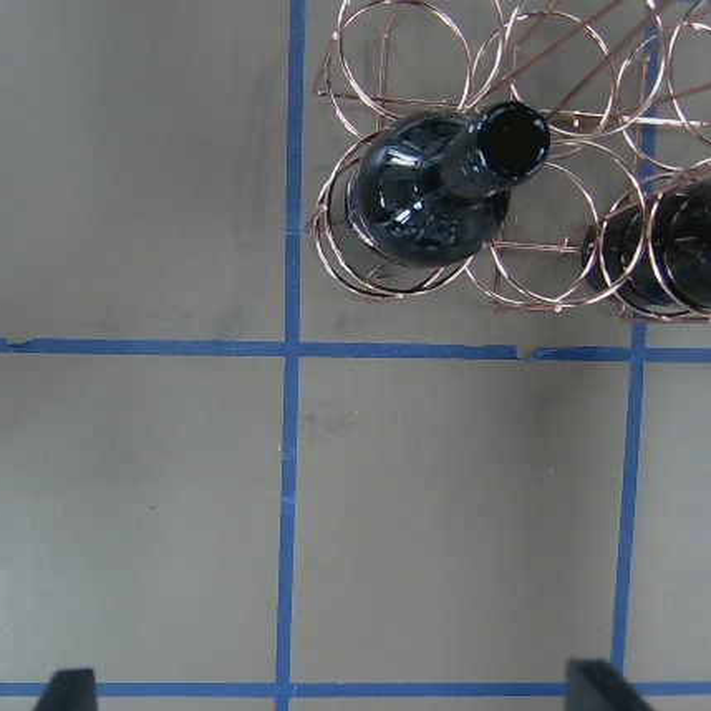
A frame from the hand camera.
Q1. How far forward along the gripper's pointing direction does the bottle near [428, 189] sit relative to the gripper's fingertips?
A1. about 7.2 inches

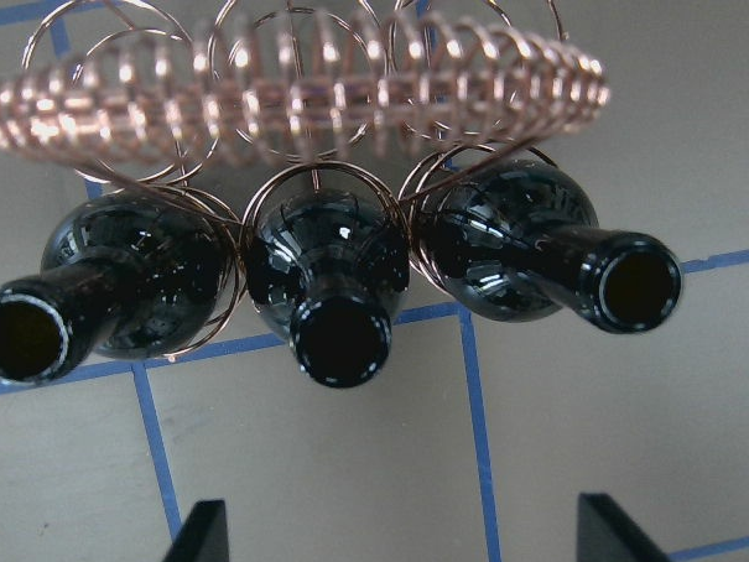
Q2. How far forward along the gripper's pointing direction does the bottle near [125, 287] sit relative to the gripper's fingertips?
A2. about 1.4 inches

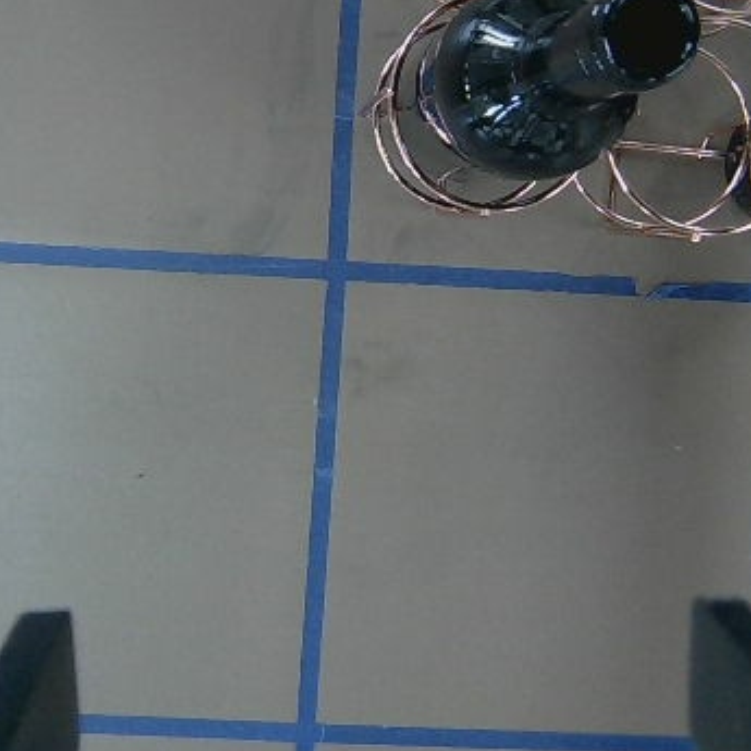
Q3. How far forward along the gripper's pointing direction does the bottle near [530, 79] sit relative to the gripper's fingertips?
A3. about 6.8 inches

